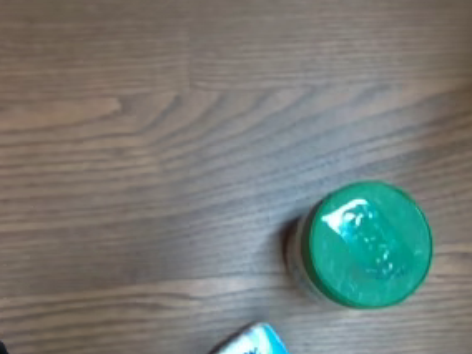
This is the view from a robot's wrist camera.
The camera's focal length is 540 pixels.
Relative to the camera, the jar sits at a depth of 27.1cm.
The jar is roughly 6.9cm across.
